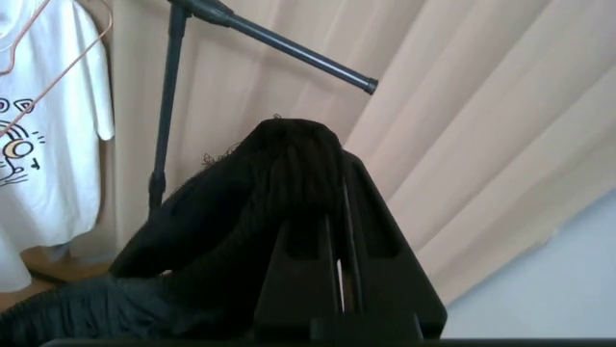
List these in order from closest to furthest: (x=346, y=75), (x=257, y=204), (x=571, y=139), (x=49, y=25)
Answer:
(x=257, y=204), (x=346, y=75), (x=49, y=25), (x=571, y=139)

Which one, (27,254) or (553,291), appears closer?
(553,291)

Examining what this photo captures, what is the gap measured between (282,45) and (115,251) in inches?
45.84

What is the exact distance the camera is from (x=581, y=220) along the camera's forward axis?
0.78 metres

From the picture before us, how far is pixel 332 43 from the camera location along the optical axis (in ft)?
2.07

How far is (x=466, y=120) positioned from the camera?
686 millimetres

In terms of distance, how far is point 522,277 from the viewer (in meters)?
0.87

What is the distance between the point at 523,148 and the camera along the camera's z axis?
718mm

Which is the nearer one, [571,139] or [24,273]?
[571,139]

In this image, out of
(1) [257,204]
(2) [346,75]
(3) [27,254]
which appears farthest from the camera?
(3) [27,254]

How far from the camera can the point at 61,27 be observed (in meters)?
0.61

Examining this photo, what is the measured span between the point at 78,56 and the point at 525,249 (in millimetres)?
1232

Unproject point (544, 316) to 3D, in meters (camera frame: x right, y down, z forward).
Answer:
(0.585, 0.352, 0.778)

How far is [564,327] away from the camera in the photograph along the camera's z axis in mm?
726

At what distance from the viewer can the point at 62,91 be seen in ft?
2.24

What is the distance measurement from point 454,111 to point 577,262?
48.6cm

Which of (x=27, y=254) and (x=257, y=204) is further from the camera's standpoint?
(x=27, y=254)

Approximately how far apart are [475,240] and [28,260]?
1.56 meters

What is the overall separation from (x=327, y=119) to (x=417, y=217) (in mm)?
393

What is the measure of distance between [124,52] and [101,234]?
0.77m

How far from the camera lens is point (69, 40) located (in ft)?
2.08

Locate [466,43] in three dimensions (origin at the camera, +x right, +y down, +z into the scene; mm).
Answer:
(300, -250, 597)

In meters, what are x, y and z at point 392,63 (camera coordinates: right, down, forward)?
(0.165, -0.221, 0.621)
